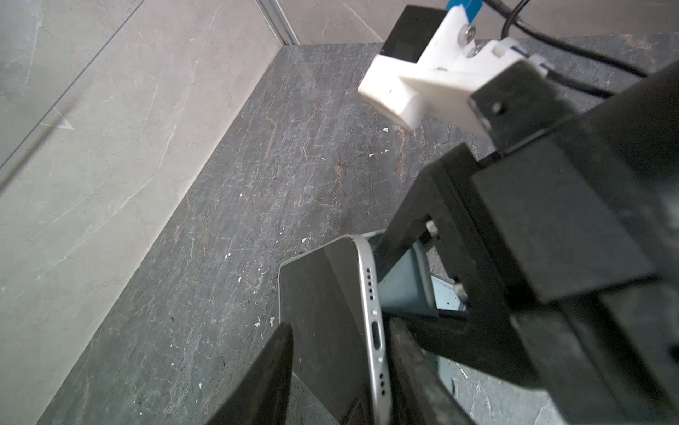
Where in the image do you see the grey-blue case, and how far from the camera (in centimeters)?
(404, 280), 10.8 centimeters

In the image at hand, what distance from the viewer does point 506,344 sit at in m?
0.066

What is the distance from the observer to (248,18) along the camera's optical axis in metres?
0.565

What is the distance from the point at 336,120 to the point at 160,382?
0.481 m

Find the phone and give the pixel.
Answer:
[331, 312]

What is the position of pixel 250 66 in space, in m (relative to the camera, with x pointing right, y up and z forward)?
(-0.224, 0.319, 0.601)

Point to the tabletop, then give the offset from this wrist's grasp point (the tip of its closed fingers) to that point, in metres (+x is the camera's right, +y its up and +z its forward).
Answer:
(220, 258), offset (-0.205, -0.040, 0.318)

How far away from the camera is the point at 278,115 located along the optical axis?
0.509 metres

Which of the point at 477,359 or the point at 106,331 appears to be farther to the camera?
the point at 106,331

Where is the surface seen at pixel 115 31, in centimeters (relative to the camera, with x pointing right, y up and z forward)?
(-37.6, 26.6, 39.8)

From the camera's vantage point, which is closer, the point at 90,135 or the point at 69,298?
the point at 90,135

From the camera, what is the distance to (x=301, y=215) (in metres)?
0.381

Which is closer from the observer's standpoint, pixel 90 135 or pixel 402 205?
pixel 402 205

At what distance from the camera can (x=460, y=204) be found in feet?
0.246

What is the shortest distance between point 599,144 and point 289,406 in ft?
1.140

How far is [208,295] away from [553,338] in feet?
1.461

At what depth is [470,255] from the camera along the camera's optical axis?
7.0 centimetres

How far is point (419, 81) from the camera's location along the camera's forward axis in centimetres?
10.4

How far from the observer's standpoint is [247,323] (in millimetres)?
342

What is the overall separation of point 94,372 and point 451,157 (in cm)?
65.2
